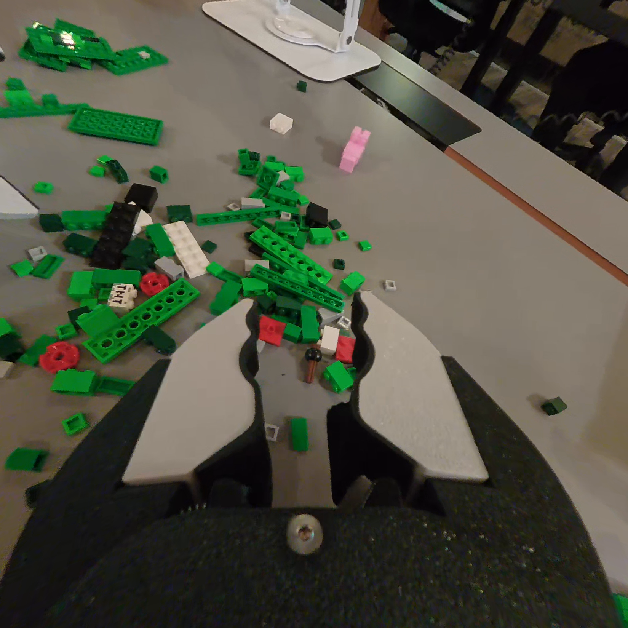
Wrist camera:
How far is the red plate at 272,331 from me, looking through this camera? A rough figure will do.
19cm.
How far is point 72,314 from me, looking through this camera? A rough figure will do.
I'd estimate 16cm.
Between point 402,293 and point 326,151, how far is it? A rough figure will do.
Around 18cm.
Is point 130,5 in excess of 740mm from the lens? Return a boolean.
False
